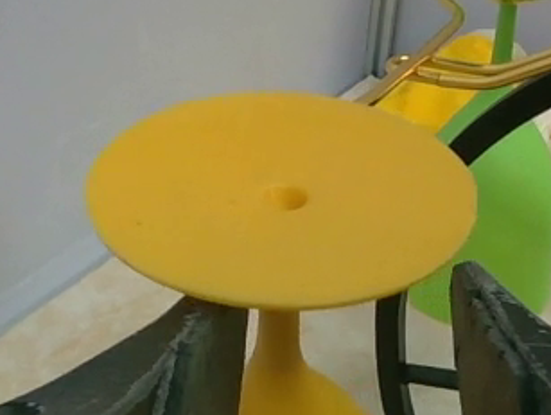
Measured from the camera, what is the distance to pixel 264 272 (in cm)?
11.3

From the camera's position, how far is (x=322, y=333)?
47.3cm

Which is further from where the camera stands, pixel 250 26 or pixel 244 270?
pixel 250 26

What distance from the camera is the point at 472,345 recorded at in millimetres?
116

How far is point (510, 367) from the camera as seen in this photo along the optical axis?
0.089 metres

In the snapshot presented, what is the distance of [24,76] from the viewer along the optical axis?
1.496 ft

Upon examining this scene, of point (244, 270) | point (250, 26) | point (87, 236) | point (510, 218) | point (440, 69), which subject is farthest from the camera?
point (250, 26)

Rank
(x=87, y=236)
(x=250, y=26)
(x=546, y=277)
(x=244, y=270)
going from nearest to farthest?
(x=244, y=270) < (x=546, y=277) < (x=87, y=236) < (x=250, y=26)

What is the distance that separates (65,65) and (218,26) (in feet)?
0.548

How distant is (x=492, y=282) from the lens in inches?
5.01

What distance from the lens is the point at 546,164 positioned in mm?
322

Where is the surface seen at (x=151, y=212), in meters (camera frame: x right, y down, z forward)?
(-0.021, 0.001, 0.126)

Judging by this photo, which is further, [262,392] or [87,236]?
[87,236]

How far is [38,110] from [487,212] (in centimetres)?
30.6

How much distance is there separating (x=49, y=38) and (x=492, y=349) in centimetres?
42.4

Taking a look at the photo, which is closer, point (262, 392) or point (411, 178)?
point (411, 178)

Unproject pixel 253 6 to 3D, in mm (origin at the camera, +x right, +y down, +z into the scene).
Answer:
(-19, -185, 646)

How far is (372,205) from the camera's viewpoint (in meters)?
0.127

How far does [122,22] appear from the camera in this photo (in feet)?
1.682

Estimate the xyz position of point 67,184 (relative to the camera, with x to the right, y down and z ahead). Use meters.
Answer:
(-0.147, -0.017, 0.518)

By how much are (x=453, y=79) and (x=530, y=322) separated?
0.130 meters

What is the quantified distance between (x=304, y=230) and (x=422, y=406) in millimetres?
331

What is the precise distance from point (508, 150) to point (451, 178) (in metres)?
0.193
